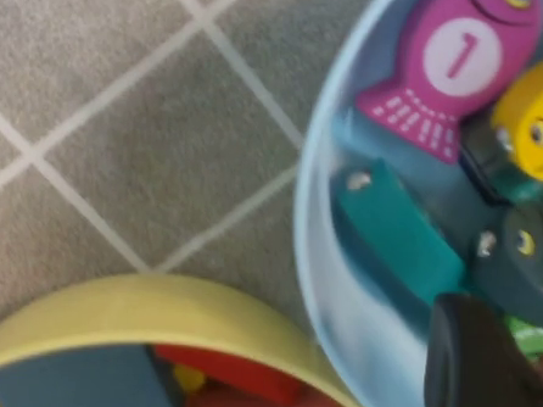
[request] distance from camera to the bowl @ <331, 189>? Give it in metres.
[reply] 0.159 m.
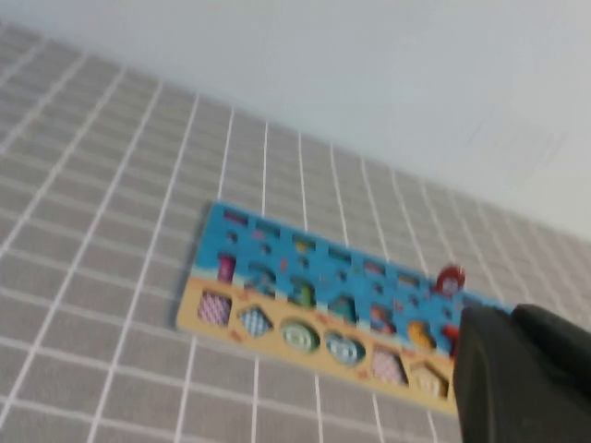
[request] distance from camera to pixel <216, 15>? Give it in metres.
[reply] 0.689 m.
